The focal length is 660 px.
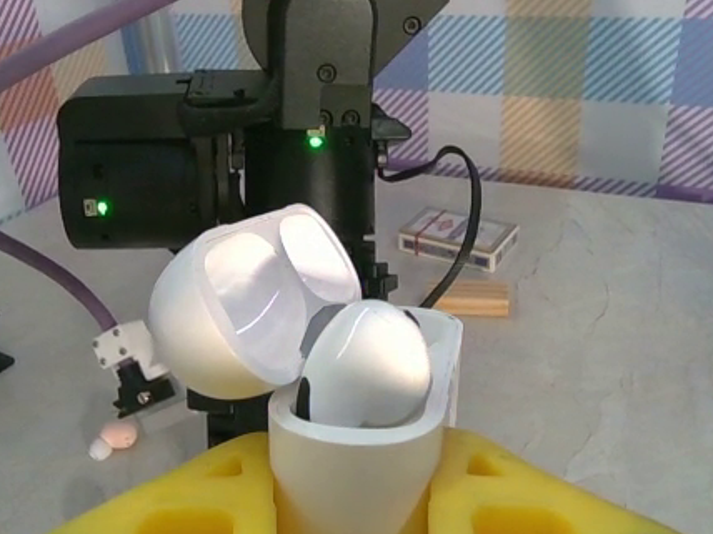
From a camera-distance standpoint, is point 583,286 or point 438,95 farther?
point 438,95

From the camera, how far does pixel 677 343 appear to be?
0.446m

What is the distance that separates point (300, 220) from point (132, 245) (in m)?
0.189

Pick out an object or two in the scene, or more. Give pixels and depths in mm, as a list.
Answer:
- open white pebble-shaped case (355, 498): 71 mm

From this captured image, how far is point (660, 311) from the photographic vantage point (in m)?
0.479

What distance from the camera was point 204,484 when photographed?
0.238ft

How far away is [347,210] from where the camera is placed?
265mm

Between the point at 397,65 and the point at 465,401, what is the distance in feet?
1.602

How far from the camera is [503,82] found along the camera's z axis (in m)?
0.732

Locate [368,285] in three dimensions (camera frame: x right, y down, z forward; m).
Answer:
(0.005, 0.007, 0.272)

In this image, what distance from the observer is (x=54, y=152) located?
0.762 metres

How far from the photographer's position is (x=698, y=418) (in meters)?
0.383

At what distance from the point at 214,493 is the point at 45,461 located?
0.358m

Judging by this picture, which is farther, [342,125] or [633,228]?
[633,228]

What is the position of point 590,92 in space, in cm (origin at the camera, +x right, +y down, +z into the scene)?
(25.4, -19.0, 70.1)

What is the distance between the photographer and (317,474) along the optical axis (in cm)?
7.1

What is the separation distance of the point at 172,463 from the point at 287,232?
1.049 feet

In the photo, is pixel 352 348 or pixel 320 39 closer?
pixel 352 348
